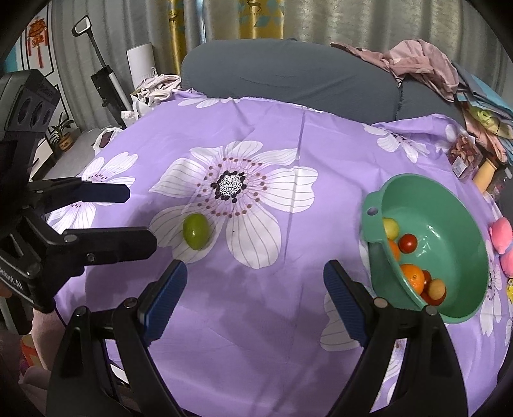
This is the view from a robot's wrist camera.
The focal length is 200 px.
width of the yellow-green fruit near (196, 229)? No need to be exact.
~3 centimeters
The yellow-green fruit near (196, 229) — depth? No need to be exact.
~21 centimeters
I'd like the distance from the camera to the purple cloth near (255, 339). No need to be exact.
~15 centimeters
